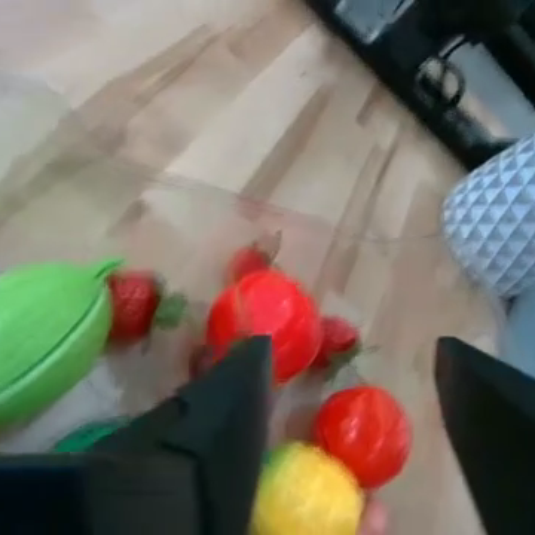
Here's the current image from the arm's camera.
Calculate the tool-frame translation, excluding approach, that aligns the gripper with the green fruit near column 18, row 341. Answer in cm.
Left 11.4 cm, down 2.5 cm
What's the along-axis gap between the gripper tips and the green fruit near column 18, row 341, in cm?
5.4 cm
